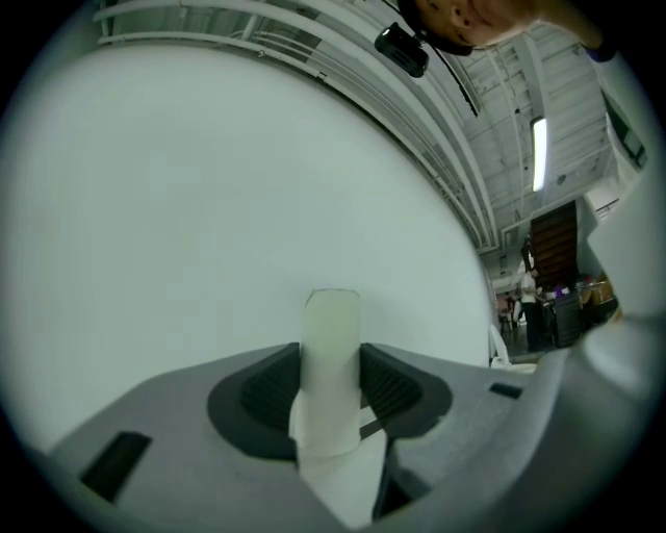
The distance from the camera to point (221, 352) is 16.2 cm.
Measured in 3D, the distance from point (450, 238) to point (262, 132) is 131.8 cm.
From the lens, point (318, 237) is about 30.7 cm away.
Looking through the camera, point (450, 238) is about 104.9 cm away.
